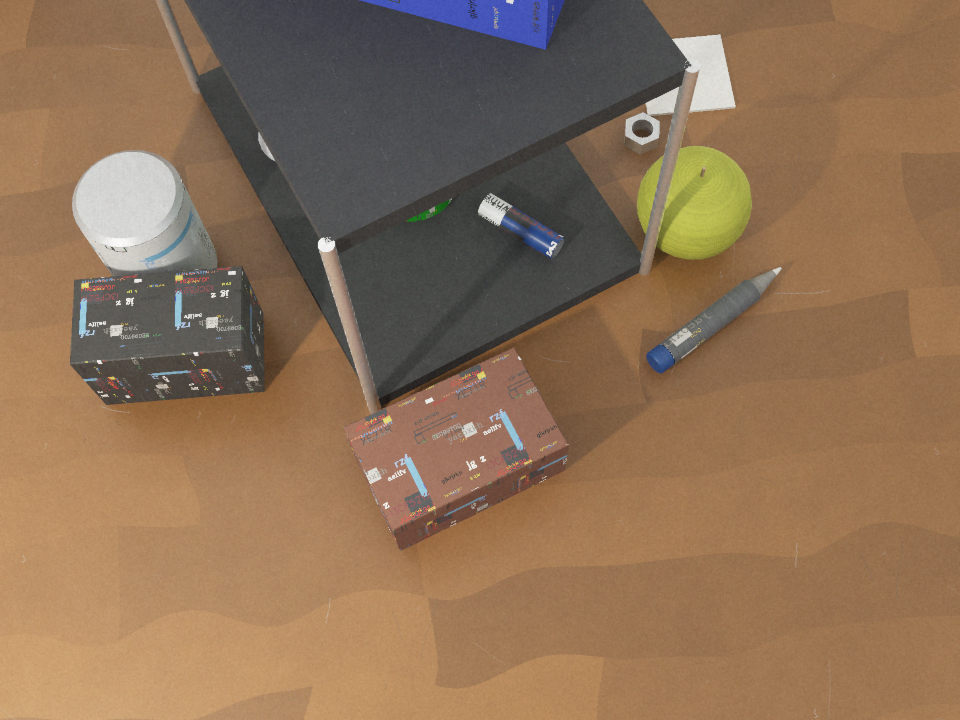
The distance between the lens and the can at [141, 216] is 78.4 centimeters.
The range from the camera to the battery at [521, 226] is 86.3 centimeters.
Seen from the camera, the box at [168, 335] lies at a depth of 78.5 centimeters.
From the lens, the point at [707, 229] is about 82.8 centimeters away.
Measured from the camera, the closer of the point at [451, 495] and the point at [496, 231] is the point at [451, 495].
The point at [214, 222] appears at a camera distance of 90.6 centimeters.
